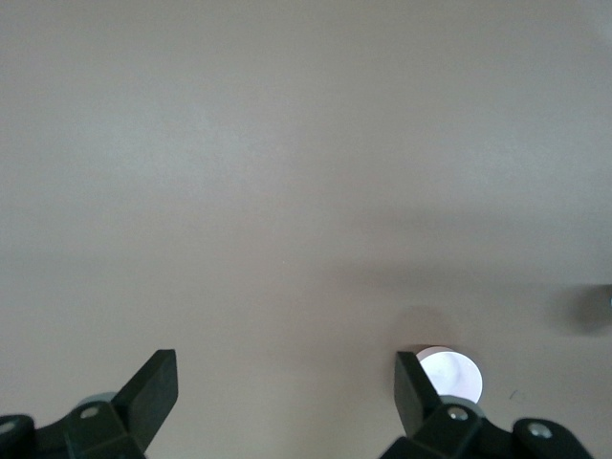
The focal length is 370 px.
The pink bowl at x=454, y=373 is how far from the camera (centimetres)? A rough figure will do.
60 cm
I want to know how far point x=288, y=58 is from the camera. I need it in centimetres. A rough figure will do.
56 cm
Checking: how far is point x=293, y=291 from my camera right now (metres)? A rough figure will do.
0.61 m
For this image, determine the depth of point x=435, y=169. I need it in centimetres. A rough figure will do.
58 cm
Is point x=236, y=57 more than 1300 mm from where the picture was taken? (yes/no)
No
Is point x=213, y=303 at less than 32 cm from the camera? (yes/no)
No
